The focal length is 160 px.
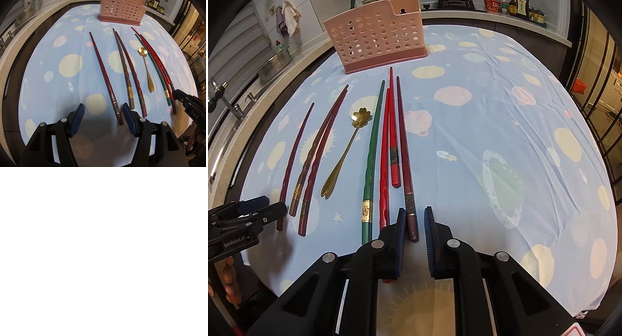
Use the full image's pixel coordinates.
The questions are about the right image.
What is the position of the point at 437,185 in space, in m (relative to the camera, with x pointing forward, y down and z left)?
(0.135, 0.010, -0.018)

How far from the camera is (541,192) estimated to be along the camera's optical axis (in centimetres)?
11.5

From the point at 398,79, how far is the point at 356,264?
253mm

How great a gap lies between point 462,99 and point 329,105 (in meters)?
0.212

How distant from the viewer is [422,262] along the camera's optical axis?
0.353 feet

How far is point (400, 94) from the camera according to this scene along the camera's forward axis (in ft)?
0.665

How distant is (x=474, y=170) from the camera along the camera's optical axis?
0.447 feet

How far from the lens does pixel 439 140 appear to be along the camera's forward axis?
15.7 centimetres

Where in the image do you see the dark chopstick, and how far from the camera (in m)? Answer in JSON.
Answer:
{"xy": [407, 165], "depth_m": 0.148}

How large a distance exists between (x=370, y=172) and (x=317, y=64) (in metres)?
0.678

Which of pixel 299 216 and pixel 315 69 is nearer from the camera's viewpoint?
pixel 299 216

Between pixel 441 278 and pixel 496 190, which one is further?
pixel 496 190

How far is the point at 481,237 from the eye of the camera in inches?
4.30

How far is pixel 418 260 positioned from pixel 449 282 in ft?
0.096

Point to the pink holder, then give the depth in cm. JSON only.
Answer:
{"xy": [377, 39], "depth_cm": 21.7}

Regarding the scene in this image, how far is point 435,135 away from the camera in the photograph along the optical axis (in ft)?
0.525

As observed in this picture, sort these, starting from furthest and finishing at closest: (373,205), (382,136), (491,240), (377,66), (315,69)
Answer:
(315,69)
(377,66)
(382,136)
(373,205)
(491,240)

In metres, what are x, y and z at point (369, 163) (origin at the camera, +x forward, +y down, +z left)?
(0.155, -0.010, 0.047)

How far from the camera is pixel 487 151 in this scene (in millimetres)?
143
